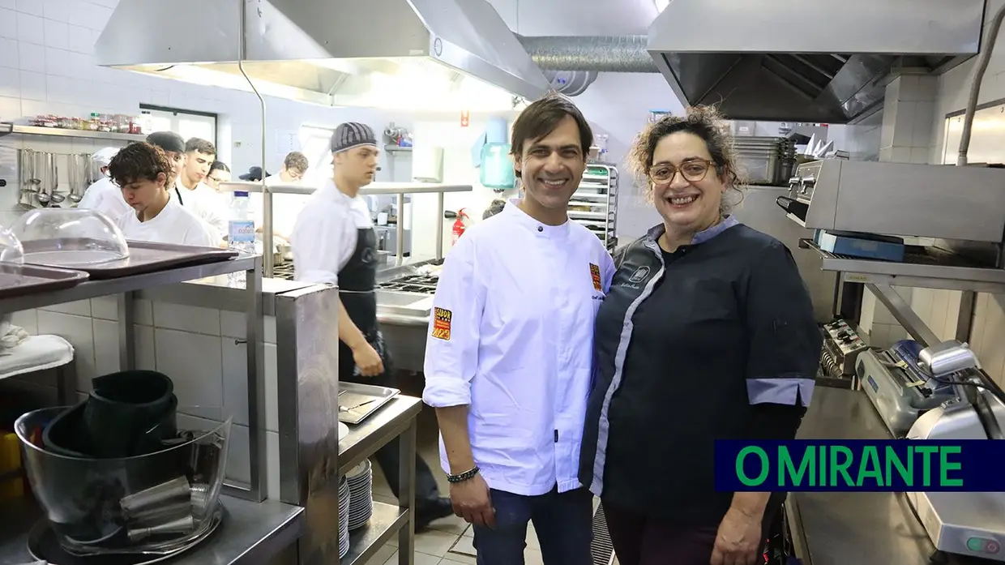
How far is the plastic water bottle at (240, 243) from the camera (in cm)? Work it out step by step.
Endpoints: (241, 191), (241, 285)
Real span ≈ 32.1 cm
Apparent span = 285 - 191 = 94 px
Focal length ≈ 670 px
Depth = focal length · real span / apparent span = 670 · 32.1 / 94 = 228.8 cm
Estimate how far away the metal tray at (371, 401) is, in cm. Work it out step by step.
Endpoints: (338, 392), (399, 392)
Real span ≈ 17.2 cm
Apparent span = 399 - 338 = 61 px
Depth = focal length · real span / apparent span = 670 · 17.2 / 61 = 188.9 cm
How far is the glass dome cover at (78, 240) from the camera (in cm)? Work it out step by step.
Endpoints: (16, 237), (124, 237)
Real span ≈ 18.4 cm
Apparent span = 124 - 16 = 108 px
Depth = focal length · real span / apparent span = 670 · 18.4 / 108 = 114.1 cm
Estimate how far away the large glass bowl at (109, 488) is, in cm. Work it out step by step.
Endpoints: (14, 433), (229, 433)
Real span ≈ 36.7 cm
Apparent span = 229 - 14 = 215 px
Depth = focal length · real span / apparent span = 670 · 36.7 / 215 = 114.4 cm
